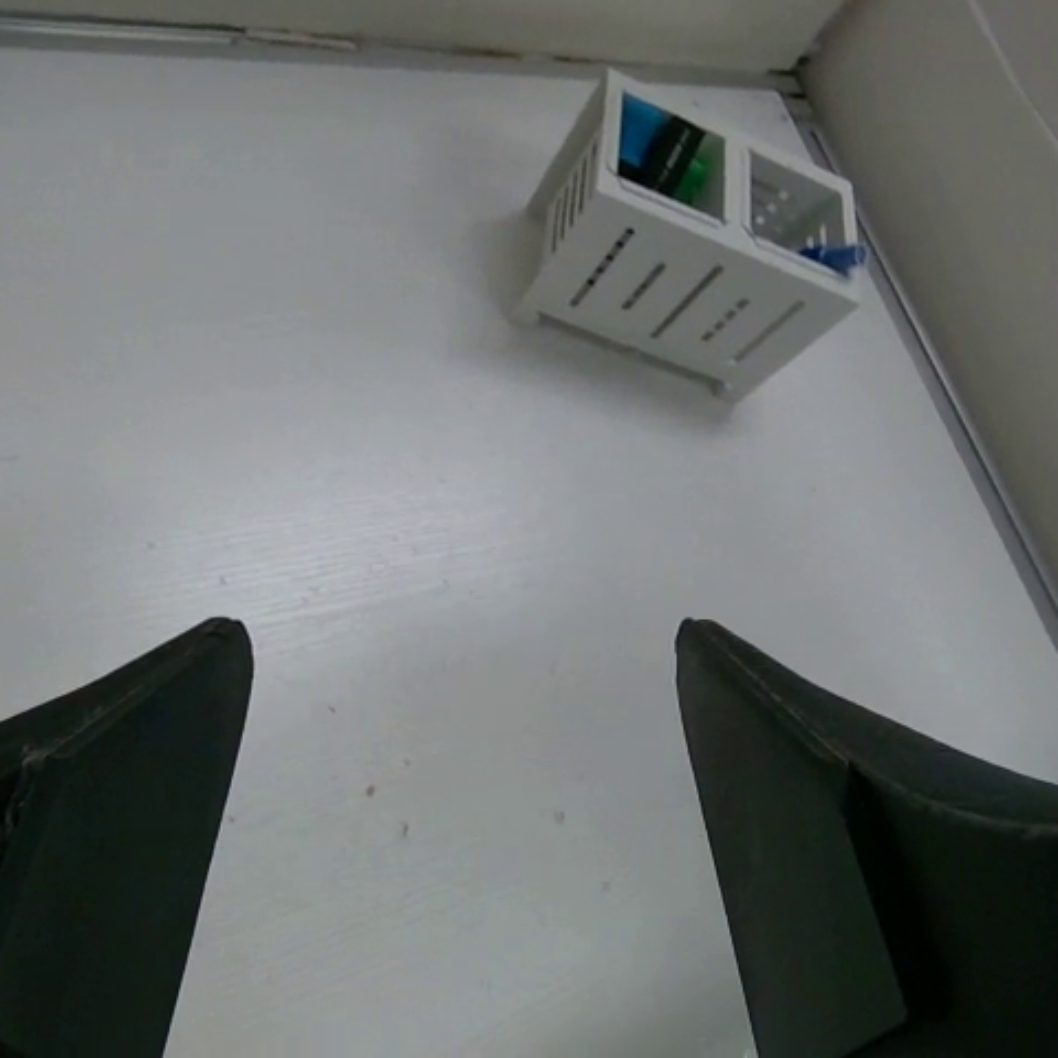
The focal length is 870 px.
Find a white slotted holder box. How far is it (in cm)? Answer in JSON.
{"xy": [704, 287], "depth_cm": 53.9}
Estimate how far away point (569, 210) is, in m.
0.55
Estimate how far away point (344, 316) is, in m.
0.54
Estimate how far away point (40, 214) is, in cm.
49.1
